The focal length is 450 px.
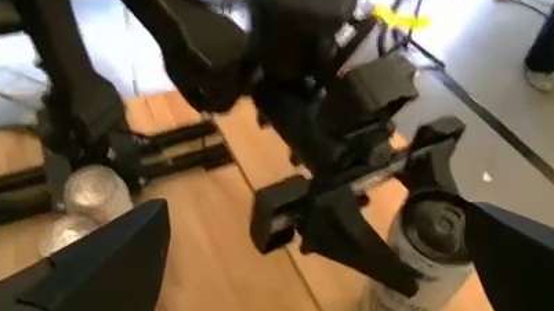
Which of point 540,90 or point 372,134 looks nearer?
point 372,134

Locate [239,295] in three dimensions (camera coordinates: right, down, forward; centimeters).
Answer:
(-4.5, 16.9, 55.0)

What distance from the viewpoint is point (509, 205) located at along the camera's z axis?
176.8 centimetres

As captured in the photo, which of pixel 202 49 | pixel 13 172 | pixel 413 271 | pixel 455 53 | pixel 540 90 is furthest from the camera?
pixel 455 53

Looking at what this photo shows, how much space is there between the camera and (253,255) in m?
0.588

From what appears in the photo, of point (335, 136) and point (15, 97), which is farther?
point (15, 97)

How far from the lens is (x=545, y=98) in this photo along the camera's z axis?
2.257 metres

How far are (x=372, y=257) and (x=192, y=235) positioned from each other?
37.0cm

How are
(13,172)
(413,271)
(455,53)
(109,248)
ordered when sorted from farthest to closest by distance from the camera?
(455,53)
(13,172)
(413,271)
(109,248)

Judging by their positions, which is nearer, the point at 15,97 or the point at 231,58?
the point at 231,58

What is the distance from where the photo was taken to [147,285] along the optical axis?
0.303 ft

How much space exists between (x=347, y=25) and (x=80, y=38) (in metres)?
0.309

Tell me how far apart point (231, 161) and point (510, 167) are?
1622 millimetres

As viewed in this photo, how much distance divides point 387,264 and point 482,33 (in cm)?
277.1

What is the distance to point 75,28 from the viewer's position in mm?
466

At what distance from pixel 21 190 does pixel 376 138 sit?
52.7cm

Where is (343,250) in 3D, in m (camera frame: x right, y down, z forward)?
(0.043, 0.062, 0.293)

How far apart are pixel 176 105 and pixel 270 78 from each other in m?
0.453

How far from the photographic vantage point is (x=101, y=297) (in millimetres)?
74

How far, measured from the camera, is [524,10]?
2.877 meters

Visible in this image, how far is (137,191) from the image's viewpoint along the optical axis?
2.078 feet

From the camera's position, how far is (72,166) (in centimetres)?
57.0

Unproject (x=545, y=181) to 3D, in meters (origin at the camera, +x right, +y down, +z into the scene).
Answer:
(1.138, 0.111, 1.870)
